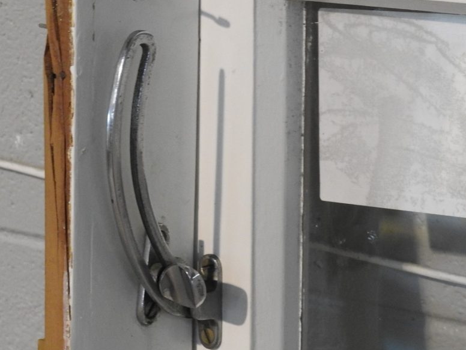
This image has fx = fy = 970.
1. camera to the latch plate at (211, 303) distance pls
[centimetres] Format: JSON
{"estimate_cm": 54.4}
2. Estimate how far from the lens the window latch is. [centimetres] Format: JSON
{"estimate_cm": 50.9}
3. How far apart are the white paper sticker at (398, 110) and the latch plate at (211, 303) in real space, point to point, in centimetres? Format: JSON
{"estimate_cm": 14.9}
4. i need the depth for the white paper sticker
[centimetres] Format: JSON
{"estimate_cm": 52.8}
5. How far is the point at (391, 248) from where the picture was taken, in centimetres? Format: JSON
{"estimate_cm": 55.2}
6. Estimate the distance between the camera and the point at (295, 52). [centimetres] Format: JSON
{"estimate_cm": 54.4}
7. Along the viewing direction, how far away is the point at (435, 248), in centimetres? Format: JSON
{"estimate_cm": 54.0}
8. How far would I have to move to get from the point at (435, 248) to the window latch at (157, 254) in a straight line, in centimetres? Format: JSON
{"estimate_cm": 15.5}
